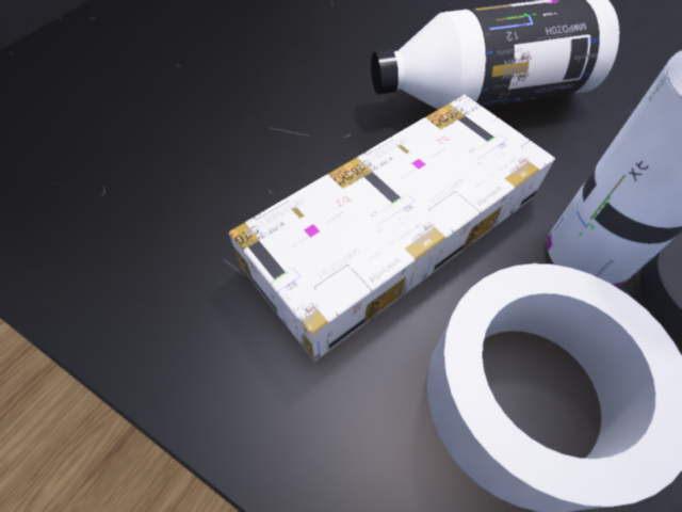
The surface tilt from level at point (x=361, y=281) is 0°.
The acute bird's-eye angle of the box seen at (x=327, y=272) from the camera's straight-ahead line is 51°.
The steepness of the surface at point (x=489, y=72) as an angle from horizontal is 68°.
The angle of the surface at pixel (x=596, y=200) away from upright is 0°.
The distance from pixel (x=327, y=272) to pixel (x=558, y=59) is 0.24 meters.
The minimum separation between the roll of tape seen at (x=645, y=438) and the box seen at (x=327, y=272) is 0.03 meters.
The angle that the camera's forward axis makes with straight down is 32°.
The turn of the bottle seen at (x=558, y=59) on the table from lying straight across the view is 12°.
